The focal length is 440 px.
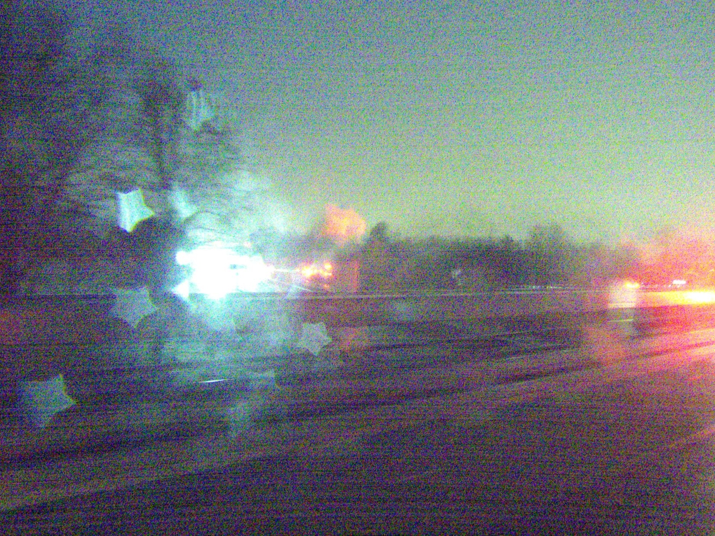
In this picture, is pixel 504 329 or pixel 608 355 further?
pixel 608 355

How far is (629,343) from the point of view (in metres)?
4.84

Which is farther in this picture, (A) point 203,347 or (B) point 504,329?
(B) point 504,329

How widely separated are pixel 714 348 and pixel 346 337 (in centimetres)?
523

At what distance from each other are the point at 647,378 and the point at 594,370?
4.04 ft

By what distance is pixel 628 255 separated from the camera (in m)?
4.14

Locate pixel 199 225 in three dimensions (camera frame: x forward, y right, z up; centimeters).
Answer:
(1889, -661, 172)

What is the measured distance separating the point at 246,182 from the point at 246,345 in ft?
69.4

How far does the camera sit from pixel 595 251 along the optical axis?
14.0 ft

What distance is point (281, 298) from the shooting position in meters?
3.66

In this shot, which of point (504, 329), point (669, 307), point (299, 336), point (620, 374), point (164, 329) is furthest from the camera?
point (669, 307)

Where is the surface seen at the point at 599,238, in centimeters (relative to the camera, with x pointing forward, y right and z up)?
(416, 236, 28)

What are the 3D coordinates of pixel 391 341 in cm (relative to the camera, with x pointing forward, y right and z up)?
(301, 24, -48)

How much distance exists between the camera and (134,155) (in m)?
20.0

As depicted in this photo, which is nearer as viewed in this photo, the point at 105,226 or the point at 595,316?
the point at 595,316

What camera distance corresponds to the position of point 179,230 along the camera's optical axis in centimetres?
1984

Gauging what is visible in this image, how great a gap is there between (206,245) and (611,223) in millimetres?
20244

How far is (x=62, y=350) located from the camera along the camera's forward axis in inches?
84.3

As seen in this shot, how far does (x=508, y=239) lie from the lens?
6200 cm

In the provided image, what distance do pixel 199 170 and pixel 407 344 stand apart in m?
20.0

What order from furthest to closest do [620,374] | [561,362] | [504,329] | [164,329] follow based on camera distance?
[620,374] > [561,362] > [504,329] > [164,329]

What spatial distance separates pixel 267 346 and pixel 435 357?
244 cm

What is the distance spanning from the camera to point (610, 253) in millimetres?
4220
